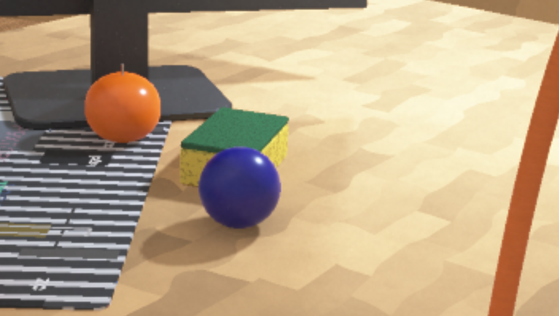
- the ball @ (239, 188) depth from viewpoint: 76.2cm
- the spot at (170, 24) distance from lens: 140.9cm
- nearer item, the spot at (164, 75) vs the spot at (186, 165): the spot at (186, 165)
